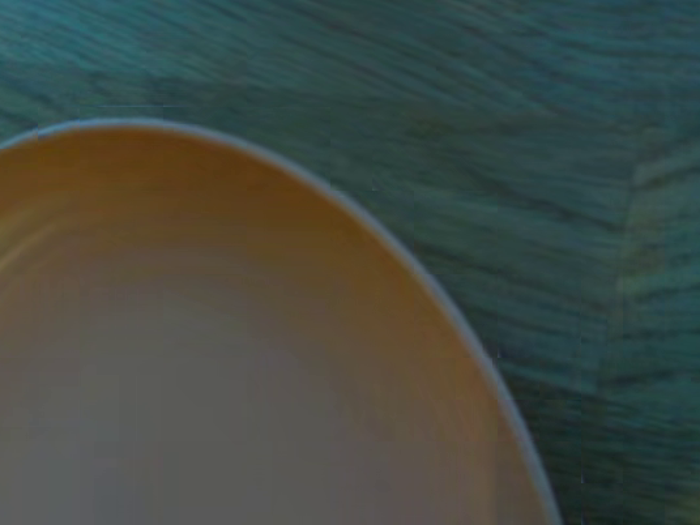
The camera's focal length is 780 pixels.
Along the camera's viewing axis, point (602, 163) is 147 mm out.
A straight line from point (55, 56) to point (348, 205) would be 90 mm long.
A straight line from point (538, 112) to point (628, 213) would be 26 mm long.
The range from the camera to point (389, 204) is 163 mm.
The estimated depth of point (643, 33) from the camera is 145 mm.
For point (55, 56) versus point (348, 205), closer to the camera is point (348, 205).
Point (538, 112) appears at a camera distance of 152 mm.
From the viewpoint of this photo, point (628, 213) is 146 mm away.
